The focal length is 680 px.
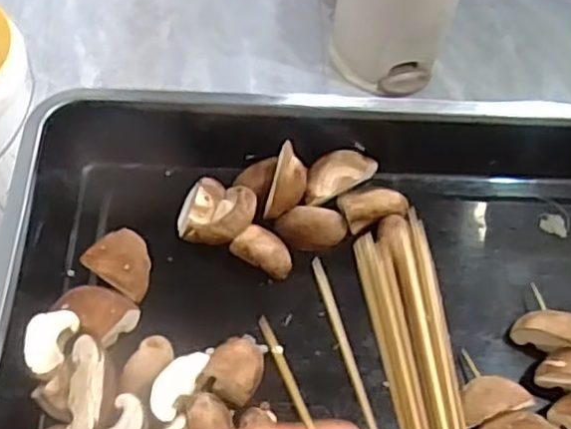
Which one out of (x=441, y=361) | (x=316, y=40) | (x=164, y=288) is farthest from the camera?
(x=316, y=40)

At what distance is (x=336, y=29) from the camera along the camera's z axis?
4.876ft

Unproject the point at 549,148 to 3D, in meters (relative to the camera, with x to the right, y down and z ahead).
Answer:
(0.233, -0.059, 0.602)

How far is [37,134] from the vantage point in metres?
0.489

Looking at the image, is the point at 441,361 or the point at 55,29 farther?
the point at 55,29

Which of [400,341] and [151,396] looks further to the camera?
[151,396]

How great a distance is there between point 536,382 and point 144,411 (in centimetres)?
26.3

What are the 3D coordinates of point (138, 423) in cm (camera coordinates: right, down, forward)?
(-9.0, 12.7, 41.4)

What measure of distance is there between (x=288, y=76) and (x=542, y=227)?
1.051 m

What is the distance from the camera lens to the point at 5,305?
0.428m

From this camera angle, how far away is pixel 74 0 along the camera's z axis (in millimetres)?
1623

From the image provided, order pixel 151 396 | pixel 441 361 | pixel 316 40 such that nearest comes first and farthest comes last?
pixel 441 361 < pixel 151 396 < pixel 316 40

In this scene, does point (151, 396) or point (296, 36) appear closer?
point (151, 396)

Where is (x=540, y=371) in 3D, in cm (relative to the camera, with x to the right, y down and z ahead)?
(17.5, 10.8, 46.9)

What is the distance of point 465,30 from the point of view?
166.5 cm

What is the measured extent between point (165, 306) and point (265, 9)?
126.2 centimetres

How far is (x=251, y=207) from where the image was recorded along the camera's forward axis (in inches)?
19.49

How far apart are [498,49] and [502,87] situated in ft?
0.411

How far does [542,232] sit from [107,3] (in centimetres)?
133.4

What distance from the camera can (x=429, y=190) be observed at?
563 mm

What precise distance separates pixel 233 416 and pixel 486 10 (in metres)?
1.500

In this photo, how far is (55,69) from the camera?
146.7 cm

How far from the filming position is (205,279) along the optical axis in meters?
0.504
